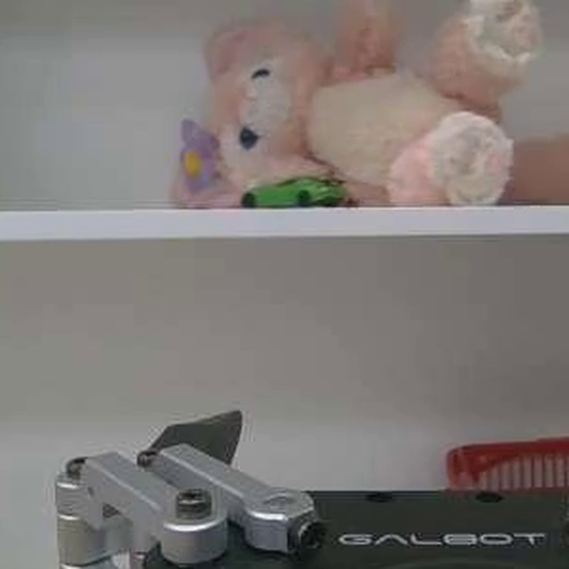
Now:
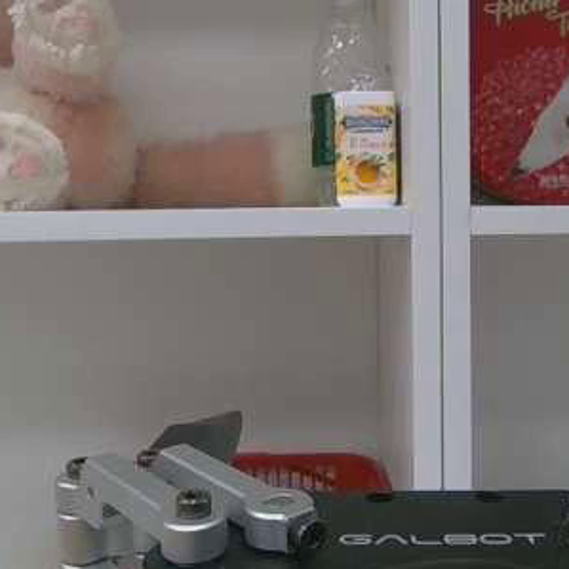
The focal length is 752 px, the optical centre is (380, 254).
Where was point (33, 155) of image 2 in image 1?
[498, 154]
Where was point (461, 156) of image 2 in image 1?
out of view
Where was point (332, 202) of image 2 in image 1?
out of view
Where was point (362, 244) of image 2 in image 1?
out of view
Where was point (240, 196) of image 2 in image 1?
out of view
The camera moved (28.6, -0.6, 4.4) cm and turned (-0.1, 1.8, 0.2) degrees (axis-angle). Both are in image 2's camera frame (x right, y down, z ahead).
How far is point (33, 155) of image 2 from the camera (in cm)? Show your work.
Match in image 1: (498, 154)
Lens distortion: small
Corrected for the turn = (498, 154) rotated by (0.1, -1.8, -0.2) degrees = (474, 153)
Shift in x = 474 - 33 = 441 px
Pixels from centre = 474 - 380 = 94 px
Depth = (focal length × move right - pixels from centre × move ahead) / shift = (752 × 28.6 - 94 × 4.4) / 441 = (21507.2 - 413.6) / 441 = 21093.6 / 441 = 47.8 cm
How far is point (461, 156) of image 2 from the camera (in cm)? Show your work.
Match in image 1: out of view, so can't triangulate
Estimated depth ≈ 47.5 cm
